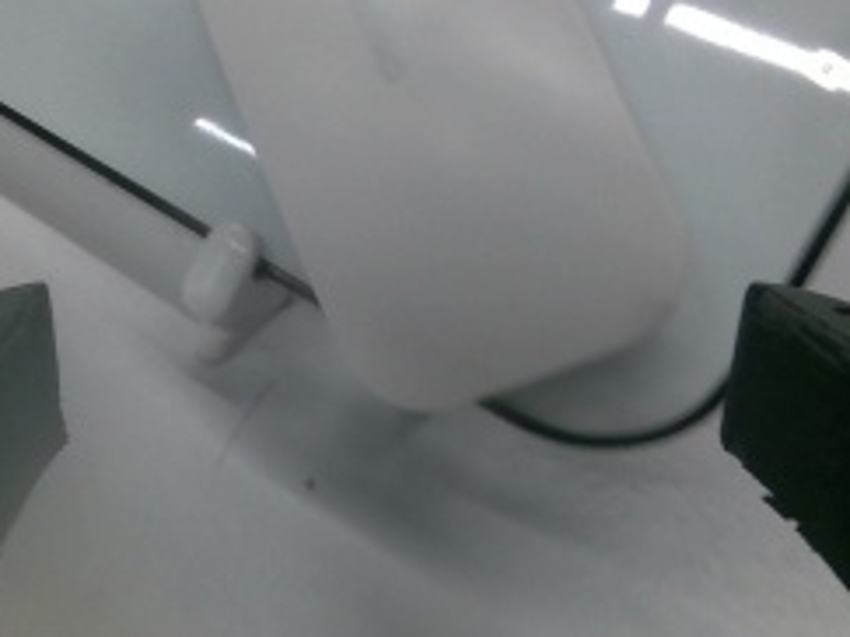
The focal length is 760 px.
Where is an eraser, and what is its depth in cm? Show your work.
Location: (425, 110)
Endpoints: (258, 153), (582, 19)
Apparent span = √((582 − 258)² + (153 − 19)²) = 351 px
Physical span ≈ 6.3 cm
Distance = focal length × physical span ÷ apparent span = 760 × 6.3 ÷ 351 = 13.6 cm
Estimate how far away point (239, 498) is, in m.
0.16
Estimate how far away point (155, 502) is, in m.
0.16
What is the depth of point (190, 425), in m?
0.17
